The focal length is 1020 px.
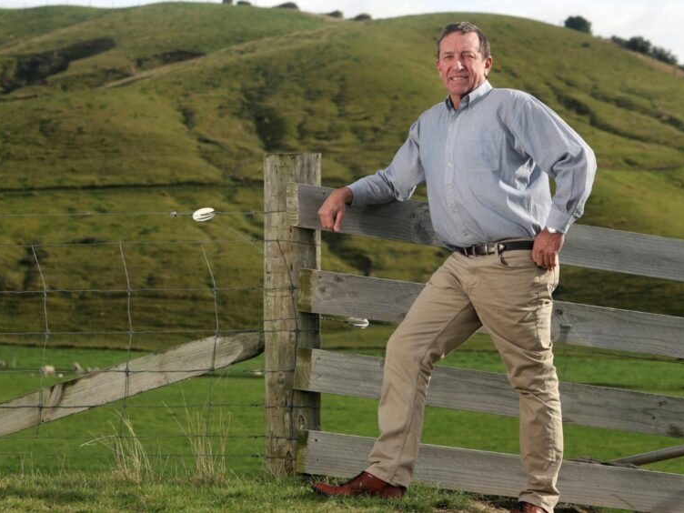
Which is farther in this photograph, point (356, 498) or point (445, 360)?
point (445, 360)

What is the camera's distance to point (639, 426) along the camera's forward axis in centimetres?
564

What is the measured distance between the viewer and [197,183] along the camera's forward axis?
2554 inches

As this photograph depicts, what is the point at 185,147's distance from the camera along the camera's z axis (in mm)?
72173

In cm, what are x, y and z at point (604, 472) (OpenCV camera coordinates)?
(145, 120, 567)

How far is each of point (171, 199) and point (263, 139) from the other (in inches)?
707

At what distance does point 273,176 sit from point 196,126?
74.2 metres

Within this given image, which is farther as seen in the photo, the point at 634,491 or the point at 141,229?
the point at 141,229

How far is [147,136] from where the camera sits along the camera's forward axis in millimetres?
73465

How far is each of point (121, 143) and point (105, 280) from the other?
24.5 meters

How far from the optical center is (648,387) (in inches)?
1072

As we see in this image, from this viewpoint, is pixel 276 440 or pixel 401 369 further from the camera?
pixel 276 440

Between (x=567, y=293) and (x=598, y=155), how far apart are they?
3180 cm

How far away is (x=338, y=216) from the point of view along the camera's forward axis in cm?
540

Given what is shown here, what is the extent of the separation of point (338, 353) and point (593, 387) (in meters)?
1.39

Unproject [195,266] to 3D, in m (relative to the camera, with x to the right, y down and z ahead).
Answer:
(-7.35, 0.52, 51.11)

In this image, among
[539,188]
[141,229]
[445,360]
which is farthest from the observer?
[141,229]

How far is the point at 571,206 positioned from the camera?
182 inches

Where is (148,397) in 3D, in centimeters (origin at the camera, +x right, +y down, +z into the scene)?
(-353, 258, 1865)

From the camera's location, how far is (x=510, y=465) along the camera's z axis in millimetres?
5620

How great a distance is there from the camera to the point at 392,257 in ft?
183

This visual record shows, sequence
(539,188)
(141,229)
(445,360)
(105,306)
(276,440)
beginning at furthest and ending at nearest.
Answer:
(141,229) > (105,306) > (445,360) > (276,440) > (539,188)

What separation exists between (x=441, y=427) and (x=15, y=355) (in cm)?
1936
